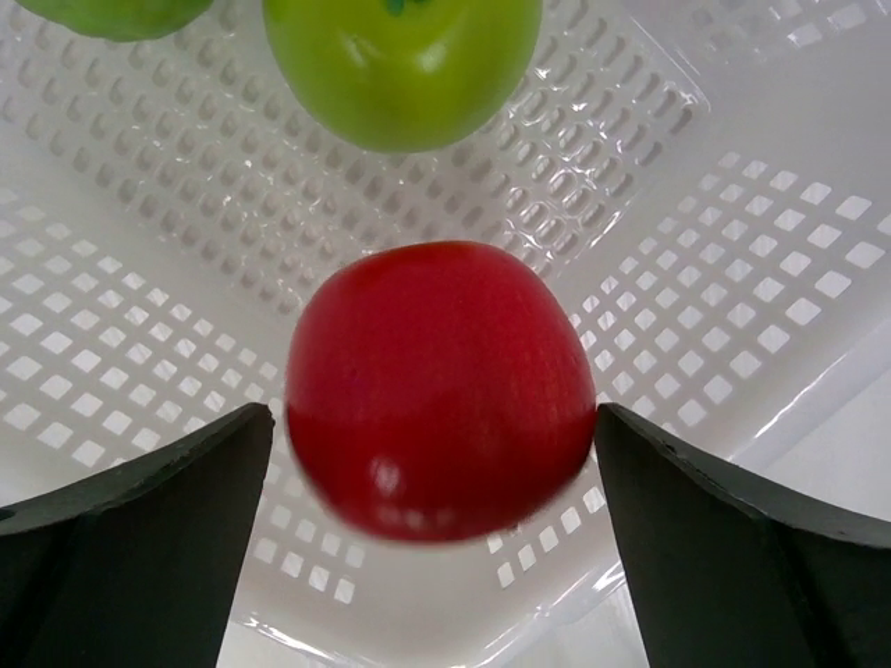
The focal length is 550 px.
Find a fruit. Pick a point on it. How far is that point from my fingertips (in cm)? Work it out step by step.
Where the fingertips would meet: at (431, 412), depth ≈ 14.9 cm
Fruit: at (440, 386), depth ≈ 11.8 cm
Forward = object depth − fingertip depth = 11.8 − 14.9 = -3.1 cm
Right of the fingertips ≈ 0.3 cm
Down from the fingertips ≈ -1.0 cm
Total distance = √(forward² + right² + down²) = √((-3.1)² + 0.3² + (-1.0)²) = 3.3 cm
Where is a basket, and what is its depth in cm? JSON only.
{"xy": [685, 159], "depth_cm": 20.9}
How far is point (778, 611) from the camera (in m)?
0.070
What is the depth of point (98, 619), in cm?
7.4
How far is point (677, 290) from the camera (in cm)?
18.9
